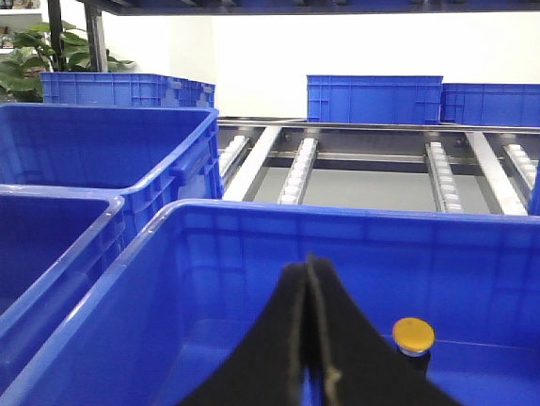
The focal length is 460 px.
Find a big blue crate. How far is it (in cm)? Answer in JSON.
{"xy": [337, 99], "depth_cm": 151.9}
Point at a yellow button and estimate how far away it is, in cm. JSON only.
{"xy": [412, 332], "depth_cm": 43.6}
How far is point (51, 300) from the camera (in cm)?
38.9
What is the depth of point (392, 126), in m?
1.158
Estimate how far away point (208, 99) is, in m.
2.017
